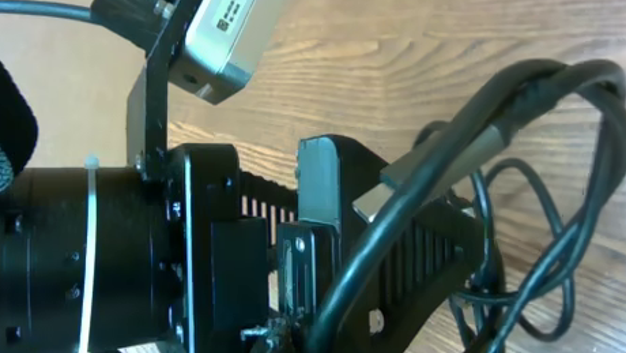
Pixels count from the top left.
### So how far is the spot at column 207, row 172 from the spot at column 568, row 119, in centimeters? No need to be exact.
26 centimeters

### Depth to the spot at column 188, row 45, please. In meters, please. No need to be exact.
0.14 meters

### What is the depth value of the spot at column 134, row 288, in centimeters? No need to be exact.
12 centimeters

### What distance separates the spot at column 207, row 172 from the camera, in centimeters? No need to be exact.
11 centimeters

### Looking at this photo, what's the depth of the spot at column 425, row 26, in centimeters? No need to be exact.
37 centimeters

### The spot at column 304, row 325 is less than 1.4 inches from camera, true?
no

